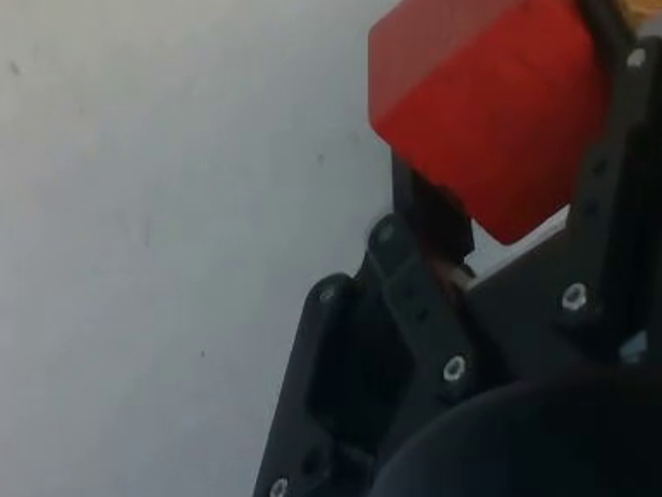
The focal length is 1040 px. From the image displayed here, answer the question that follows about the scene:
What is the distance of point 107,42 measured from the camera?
1.327 ft

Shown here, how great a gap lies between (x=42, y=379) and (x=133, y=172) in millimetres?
118

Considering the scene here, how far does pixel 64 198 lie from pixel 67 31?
7.2 centimetres

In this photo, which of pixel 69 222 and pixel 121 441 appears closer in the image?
pixel 69 222

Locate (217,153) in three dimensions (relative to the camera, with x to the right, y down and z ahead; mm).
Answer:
(-46, -38, 424)

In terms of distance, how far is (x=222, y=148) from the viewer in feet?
1.385

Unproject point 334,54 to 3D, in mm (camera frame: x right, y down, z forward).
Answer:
(1, -74, 399)

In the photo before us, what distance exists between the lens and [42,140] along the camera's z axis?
42.7 centimetres

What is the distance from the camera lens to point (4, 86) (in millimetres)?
417

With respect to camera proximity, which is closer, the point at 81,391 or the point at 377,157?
the point at 377,157

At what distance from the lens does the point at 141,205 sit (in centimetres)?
43.8

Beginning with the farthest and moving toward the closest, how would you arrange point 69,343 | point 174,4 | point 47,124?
point 69,343
point 47,124
point 174,4

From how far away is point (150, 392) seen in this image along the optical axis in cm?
48.6

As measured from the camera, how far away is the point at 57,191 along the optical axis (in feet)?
1.437

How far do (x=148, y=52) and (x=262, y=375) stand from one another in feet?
0.511

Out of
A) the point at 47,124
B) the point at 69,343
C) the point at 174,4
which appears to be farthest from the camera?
the point at 69,343

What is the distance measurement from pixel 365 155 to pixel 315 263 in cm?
5.5

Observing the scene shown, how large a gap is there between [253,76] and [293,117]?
22 millimetres

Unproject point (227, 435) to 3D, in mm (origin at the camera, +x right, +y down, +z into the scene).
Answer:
(-48, 88, 495)

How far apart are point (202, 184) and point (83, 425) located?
0.143 m

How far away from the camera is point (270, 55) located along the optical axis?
0.401 m

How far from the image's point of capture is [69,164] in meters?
0.431
